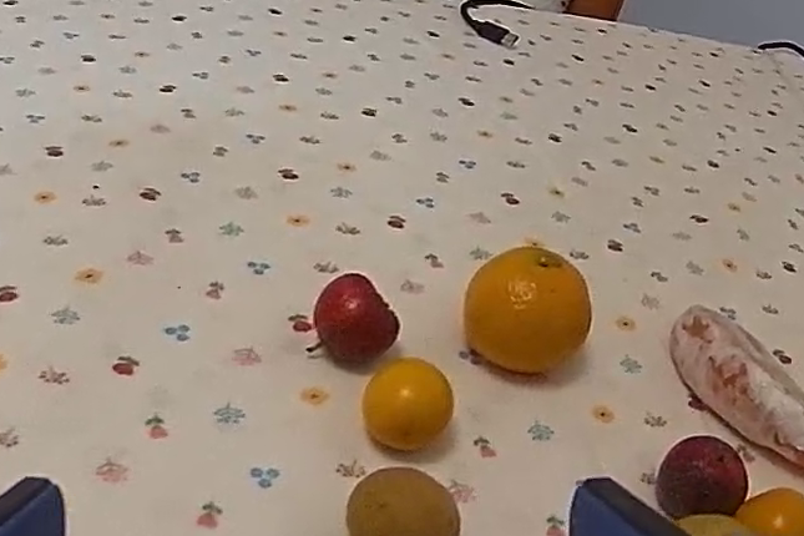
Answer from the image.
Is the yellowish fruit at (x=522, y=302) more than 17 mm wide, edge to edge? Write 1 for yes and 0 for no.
1
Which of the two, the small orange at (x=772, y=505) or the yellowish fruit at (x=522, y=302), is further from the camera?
The yellowish fruit.
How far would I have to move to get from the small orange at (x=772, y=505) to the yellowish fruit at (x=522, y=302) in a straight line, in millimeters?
~93 mm.
